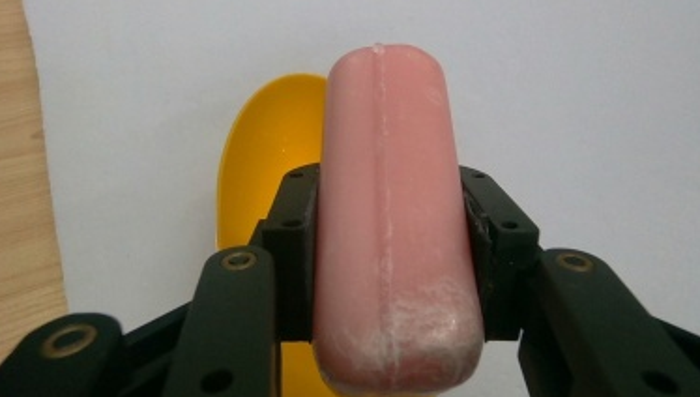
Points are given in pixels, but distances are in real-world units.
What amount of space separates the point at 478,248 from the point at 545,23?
22.1 centimetres

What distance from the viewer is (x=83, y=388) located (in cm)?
5.0

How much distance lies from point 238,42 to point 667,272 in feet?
0.815

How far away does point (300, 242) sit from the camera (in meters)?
0.079

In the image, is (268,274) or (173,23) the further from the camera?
(173,23)

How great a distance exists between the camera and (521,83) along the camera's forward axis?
0.747ft

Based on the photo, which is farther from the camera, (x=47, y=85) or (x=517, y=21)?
(x=517, y=21)

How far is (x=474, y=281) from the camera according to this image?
81 millimetres

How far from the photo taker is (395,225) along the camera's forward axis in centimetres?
8.0

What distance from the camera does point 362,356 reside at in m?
0.070

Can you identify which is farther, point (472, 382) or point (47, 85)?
point (47, 85)

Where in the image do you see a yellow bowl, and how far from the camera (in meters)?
(262,171), 0.156 meters

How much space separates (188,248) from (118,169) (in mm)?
52

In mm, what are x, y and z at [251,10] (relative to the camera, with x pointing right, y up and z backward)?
(-55, 105, -231)

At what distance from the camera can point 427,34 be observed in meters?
0.235

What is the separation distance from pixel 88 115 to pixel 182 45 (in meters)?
0.059

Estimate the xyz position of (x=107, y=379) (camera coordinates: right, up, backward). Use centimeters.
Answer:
(-3.3, -2.5, -5.5)

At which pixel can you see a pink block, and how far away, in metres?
[392,216], 0.081 metres

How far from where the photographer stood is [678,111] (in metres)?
0.229
